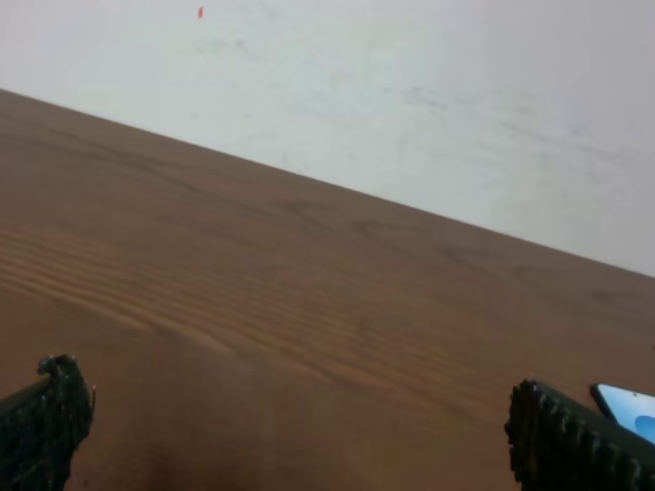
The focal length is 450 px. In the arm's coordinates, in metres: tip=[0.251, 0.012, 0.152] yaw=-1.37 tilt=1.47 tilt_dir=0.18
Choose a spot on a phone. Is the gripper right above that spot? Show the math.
Phone: pixel (643, 413)
Spot straight below the gripper: below the picture
Gap right in the picture ≈ 0.333 m
Gap up in the picture ≈ 0.172 m
Picture right, in the arm's axes = (cos(yaw), sin(yaw)) = (cos(-1.37), sin(-1.37)) = (0.199, -0.980)
Picture up, in the arm's axes = (-sin(yaw), cos(yaw)) = (0.980, 0.199)
Move = gap right × picture right + gap up × picture up = 0.333 × (0.199, -0.980) + 0.172 × (0.980, 0.199) = (0.235, -0.292) m
Target = tip + move = (0.251, 0.012) + (0.235, -0.292) = (0.486, -0.280) m
Length of the move = √(0.235² + (-0.292)²) = 0.375 m
Lined up (within 0.02 m)? 0.375 ≥ 0.02, so no
